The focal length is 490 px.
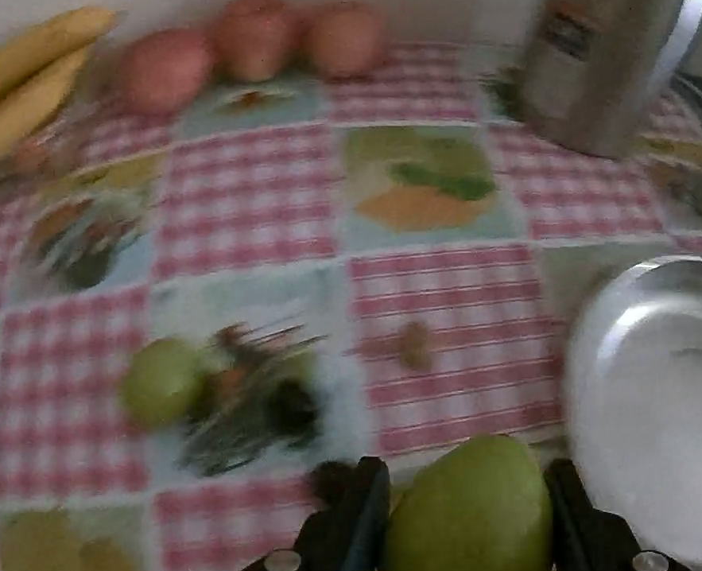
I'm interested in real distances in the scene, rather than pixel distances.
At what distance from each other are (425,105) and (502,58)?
12.6cm

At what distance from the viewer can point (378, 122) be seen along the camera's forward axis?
0.362 m

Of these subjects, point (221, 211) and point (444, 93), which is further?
point (444, 93)

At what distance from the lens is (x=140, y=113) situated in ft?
1.201

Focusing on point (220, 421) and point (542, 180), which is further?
point (542, 180)

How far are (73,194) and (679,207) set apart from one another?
18.91 inches

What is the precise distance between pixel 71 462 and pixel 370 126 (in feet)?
0.998

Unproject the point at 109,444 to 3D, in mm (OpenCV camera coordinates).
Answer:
(-140, 82, 240)

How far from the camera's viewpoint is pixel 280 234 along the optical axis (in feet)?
1.004

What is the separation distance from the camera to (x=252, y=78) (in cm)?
38.4

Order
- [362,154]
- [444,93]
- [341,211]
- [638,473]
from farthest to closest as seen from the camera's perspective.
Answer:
[444,93] → [362,154] → [341,211] → [638,473]

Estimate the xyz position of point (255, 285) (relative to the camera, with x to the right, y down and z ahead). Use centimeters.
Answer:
(-5.7, -0.1, 28.9)

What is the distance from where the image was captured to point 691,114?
15.92 inches

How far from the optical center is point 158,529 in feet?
0.715

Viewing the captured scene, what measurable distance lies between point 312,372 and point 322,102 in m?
0.225

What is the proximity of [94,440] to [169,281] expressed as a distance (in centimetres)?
10.5

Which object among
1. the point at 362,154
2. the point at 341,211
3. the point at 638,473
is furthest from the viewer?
the point at 362,154

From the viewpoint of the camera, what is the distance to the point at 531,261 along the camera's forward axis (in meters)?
0.299

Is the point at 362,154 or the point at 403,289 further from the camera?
the point at 362,154

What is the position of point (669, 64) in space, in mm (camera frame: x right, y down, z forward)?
(223, -176, 280)

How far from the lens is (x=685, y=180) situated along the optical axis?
348 mm

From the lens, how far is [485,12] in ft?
1.356

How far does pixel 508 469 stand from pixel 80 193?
0.360 m
